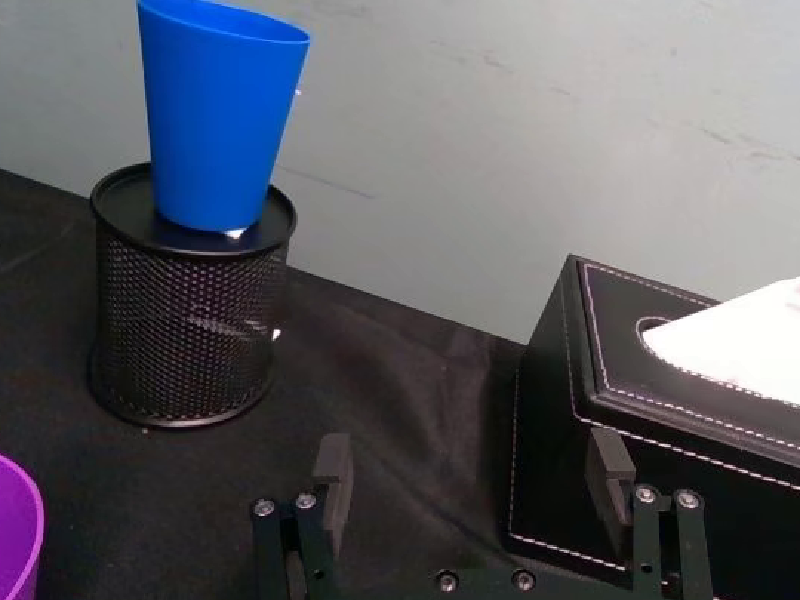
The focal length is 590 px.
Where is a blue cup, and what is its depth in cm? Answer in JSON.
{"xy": [221, 111], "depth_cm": 20.9}
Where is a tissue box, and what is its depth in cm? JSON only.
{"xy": [695, 424], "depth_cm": 22.2}
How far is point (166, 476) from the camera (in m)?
0.244
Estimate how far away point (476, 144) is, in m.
0.615
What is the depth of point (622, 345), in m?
0.257
